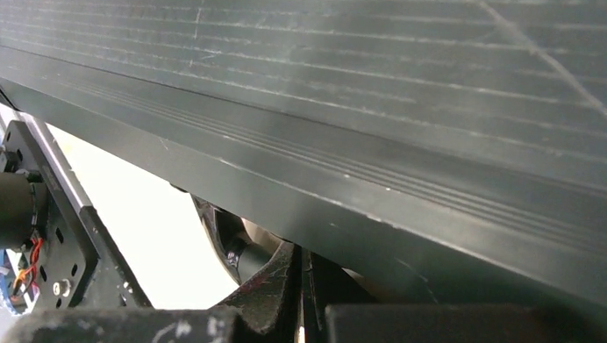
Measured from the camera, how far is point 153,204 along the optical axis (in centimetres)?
24.6

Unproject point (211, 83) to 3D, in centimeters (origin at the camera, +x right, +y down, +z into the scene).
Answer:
(-1.6, -1.6, 6.9)

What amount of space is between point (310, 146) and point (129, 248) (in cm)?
24.0

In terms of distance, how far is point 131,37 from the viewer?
3.39 inches

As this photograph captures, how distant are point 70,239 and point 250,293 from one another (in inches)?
10.21

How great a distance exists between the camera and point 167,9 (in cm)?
7.9

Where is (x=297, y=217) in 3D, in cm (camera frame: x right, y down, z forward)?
(-0.1, 0.8, 6.6)

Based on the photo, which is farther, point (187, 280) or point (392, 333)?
point (187, 280)

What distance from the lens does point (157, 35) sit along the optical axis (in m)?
0.08

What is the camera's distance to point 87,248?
0.912ft

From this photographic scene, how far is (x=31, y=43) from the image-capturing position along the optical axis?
0.12 metres

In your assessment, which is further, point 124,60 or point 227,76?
point 124,60

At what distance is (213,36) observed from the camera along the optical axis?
0.07 metres

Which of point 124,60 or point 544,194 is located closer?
point 544,194

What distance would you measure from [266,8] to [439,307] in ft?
0.17

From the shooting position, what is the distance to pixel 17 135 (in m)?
0.35

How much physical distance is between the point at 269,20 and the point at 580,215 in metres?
0.05

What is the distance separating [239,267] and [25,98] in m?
0.10

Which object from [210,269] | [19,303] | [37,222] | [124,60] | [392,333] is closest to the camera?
[392,333]

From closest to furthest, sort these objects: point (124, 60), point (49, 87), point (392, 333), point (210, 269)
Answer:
1. point (392, 333)
2. point (124, 60)
3. point (49, 87)
4. point (210, 269)

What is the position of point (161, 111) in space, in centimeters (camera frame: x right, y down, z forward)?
(-2.8, -1.2, 7.7)

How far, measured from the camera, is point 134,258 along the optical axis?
254 millimetres
